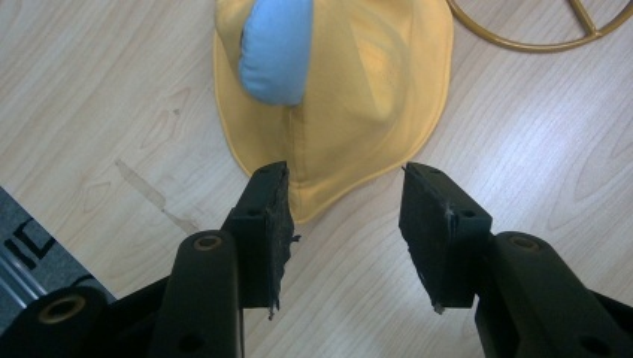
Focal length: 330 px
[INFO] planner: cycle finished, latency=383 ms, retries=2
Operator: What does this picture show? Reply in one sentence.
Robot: A black two-fingered gripper is open above a wood-grain surface, facing a yellow fabric item that looks like a hat with a blue stuffed piece on it.
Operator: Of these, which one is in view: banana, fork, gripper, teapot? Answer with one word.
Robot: Gripper
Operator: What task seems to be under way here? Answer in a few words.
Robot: Probably picking up fabric items
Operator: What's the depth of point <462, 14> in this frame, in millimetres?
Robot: About 241 millimetres.
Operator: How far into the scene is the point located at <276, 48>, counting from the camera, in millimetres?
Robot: About 116 millimetres.
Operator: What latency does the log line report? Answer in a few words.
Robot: 383 ms
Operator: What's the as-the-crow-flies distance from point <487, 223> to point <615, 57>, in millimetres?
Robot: About 258 millimetres.
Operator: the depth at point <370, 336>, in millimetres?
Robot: About 236 millimetres.
